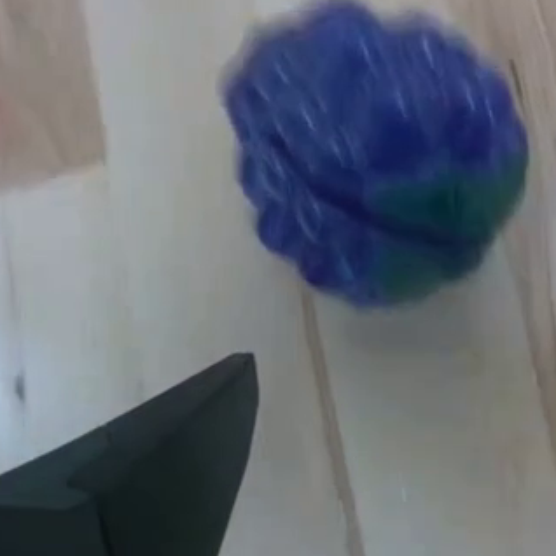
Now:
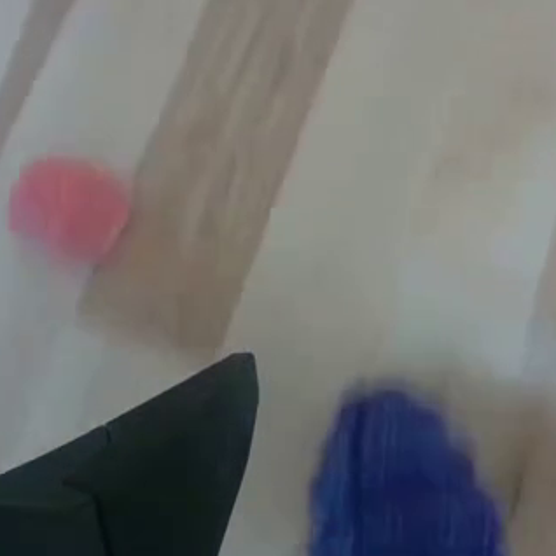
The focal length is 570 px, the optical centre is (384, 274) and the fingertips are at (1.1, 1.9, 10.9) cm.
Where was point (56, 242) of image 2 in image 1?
out of view
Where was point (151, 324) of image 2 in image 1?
[27, 167]
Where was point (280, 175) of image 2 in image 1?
out of view
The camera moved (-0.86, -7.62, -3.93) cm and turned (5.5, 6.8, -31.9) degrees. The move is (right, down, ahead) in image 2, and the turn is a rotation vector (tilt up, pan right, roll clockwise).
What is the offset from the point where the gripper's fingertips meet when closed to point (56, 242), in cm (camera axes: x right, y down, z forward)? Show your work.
In image 1: out of view, so can't triangulate
Depth by eye ≈ 16.8 cm
Right of the camera = (x − centre x) × depth / focal length = (56 − 384) × 16.8 / 570 = -9.7 cm
Down from the camera = (y − centre y) × depth / focal length = (242 − 274) × 16.8 / 570 = -0.9 cm
Offset = (right, down, depth) − fingertips = (-9.7, -0.9, 16.8) − (1.1, 1.9, 10.9) = (-10.8, -2.8, 5.9) cm
Between the fingers? no
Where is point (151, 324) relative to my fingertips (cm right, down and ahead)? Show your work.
In image 1: (27, 167)
Lens distortion: small
With the camera's turn undone = (27, 167) rotated by (-5.5, -6.8, 31.9) degrees = (46, 16)
Parallax in y = 16 − 324 = -308 px
Pixels from centre = 16 − 274 = -258 px
Depth = (focal length × move down − pixels from centre × move ahead) / parallax = (570 × (-7.62) − (-258) × (-3.93)) / (-308) = (-4343.4 − 1013.94) / (-308) = -5357.34 / (-308) = 17.4 cm
Right of the camera = (x − centre x) × depth / focal length = (151 − 384) × 17.4 / 570 = -7.1 cm
Down from the camera = (y − centre y) × depth / focal length = (324 − 274) × 17.4 / 570 = 1.5 cm
Offset = (right, down, depth) − fingertips = (-7.1, 1.5, 17.4) − (1.1, 1.9, 10.9) = (-8.2, -0.4, 6.5) cm
Between the fingers? no
